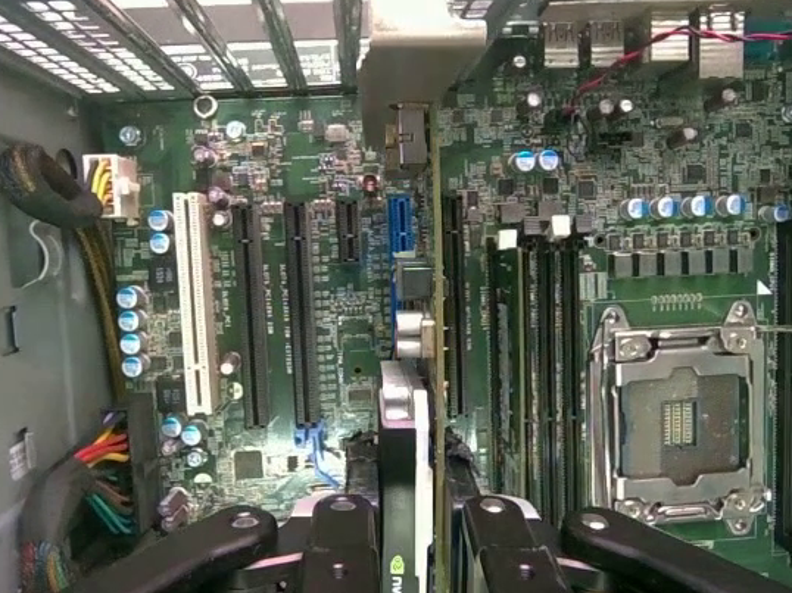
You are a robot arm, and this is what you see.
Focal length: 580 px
width check, the CPU socket vs 0.05 metres: is it wider
yes
Which object, the CPU socket or the gpu, has more distance to the camera?
Of the CPU socket and the gpu, the one farther from the camera is the CPU socket.
What is the distance between the motherboard near (308, 144) and the CPU socket near (683, 415), measured point to point?
The CPU socket lies at a distance from the motherboard of about 0.194 metres.
please estimate depth for the motherboard
The distance between the lens and the motherboard is 0.232 metres.
